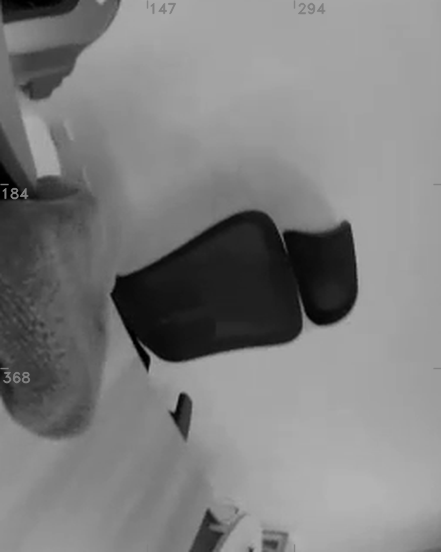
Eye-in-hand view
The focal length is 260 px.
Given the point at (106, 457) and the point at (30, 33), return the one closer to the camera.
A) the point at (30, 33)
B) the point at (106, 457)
A
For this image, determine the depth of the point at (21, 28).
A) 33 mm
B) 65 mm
B
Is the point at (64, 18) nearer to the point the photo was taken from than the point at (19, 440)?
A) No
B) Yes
B
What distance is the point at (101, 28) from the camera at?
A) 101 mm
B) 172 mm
A
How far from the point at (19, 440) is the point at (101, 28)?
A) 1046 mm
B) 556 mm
B
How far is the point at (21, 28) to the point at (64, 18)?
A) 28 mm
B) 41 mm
A
